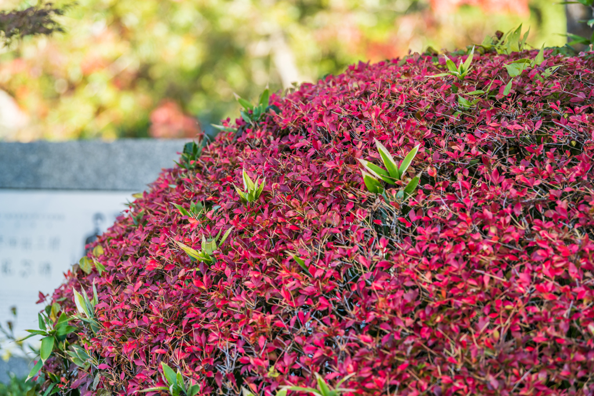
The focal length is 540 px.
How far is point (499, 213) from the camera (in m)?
0.81
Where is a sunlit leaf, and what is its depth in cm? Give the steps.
Position in the image: (388, 160)
Edges: (374, 138), (398, 179)
Apparent size = sqrt((398 - 374)**2 + (179 - 138)**2) = 48 px
True size ~ 7.5 cm
Depth = focal length * true size / apparent size = 540 * 7.5 / 48 = 84.4 cm
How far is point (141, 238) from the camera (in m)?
1.07
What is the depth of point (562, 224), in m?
0.80
